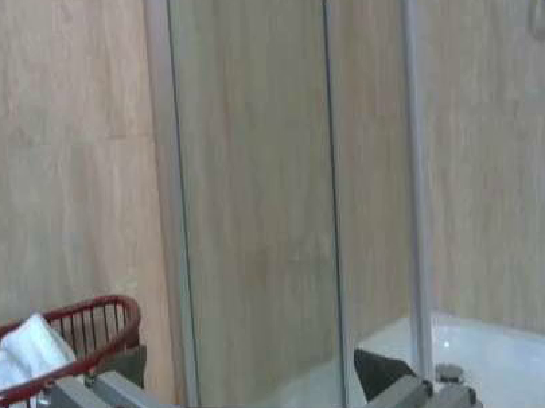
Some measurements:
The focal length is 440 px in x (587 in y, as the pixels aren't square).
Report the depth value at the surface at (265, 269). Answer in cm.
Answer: About 66.6 cm from the camera.
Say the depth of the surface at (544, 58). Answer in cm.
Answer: Looks like 112.8 cm.
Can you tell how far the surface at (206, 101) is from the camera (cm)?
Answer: Roughly 73.4 cm from the viewpoint.
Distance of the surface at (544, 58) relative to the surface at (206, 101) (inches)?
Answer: I get 34.4 in.
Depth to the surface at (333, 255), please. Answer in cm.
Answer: 56.5 cm.
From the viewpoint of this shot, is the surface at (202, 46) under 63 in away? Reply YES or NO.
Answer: YES
